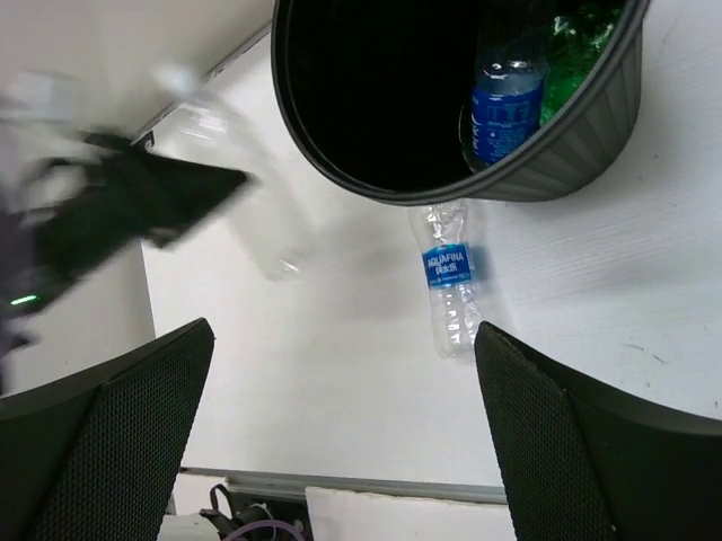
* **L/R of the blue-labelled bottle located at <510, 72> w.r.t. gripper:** right
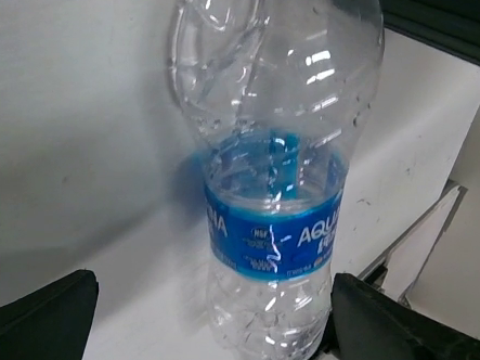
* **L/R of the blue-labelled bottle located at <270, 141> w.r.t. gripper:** right
